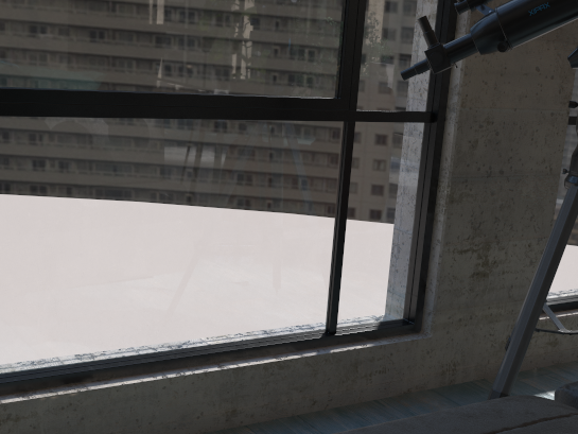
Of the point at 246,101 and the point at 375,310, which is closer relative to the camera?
the point at 246,101

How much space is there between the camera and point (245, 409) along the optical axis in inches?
96.8

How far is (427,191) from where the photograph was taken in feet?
8.85

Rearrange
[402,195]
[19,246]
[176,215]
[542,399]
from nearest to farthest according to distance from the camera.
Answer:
[542,399] → [19,246] → [176,215] → [402,195]

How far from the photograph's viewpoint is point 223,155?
2.34m

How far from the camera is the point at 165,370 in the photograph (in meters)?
2.36

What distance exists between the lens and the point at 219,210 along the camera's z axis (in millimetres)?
2373

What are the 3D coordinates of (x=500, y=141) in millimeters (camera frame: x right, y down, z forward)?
(617, -220, 2734)

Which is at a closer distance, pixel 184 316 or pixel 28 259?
pixel 28 259

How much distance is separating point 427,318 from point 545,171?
0.59m

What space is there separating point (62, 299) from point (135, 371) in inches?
10.4

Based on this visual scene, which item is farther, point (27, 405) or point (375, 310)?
point (375, 310)

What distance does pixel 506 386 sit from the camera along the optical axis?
2.00 meters

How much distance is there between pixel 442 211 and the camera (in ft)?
8.83

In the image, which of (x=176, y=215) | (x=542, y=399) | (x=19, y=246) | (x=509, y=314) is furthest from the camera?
(x=509, y=314)

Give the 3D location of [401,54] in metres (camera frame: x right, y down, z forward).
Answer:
(0.31, -0.44, 2.57)

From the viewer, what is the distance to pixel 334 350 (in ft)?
8.49

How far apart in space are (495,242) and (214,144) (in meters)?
0.98

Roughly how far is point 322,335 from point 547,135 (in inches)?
36.5

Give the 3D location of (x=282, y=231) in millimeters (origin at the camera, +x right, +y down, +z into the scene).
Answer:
(-16, 40, 2486)

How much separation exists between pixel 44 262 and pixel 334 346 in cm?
86

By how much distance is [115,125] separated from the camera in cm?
218

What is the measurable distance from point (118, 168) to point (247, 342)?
0.61 meters
